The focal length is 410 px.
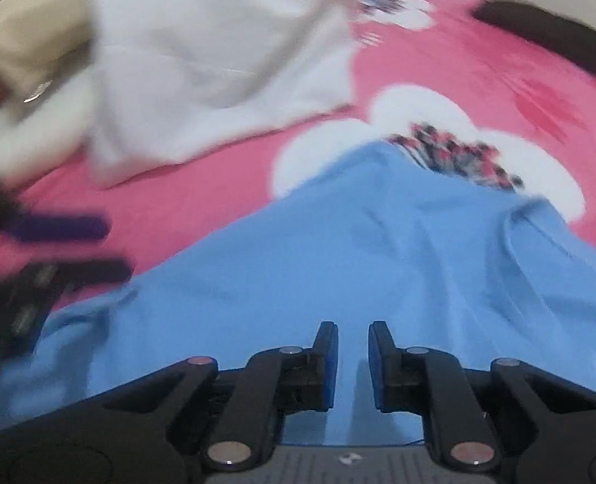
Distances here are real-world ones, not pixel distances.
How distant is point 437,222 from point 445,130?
0.11 m

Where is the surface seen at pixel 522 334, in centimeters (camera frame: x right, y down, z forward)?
(11.3, 4.8, 18.3)

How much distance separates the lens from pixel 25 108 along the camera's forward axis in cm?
27.5

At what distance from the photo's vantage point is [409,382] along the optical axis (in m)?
0.09

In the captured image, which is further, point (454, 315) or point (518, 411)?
point (454, 315)

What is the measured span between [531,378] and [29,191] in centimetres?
33.0

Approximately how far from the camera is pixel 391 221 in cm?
24.0

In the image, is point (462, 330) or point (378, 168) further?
point (378, 168)

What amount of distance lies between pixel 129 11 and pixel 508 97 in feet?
1.17

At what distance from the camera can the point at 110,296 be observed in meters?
0.21

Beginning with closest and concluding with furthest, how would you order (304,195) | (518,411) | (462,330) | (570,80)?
(518,411) < (462,330) < (304,195) < (570,80)

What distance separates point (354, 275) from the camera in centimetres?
21.7

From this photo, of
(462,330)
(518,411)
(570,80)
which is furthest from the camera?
(570,80)

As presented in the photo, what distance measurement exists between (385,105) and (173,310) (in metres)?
0.24

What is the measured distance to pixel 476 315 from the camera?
0.20 meters

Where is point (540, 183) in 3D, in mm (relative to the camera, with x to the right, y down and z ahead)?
(182, -45, 270)

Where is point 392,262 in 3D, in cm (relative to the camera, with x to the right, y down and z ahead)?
(5.2, 1.1, 22.2)

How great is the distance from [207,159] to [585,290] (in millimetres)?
264

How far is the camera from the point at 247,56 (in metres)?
0.29

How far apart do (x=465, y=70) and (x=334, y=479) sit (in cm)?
44.4

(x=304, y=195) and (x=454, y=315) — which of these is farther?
(x=304, y=195)

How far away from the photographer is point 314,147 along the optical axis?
0.970 ft

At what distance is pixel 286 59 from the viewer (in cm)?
31.2
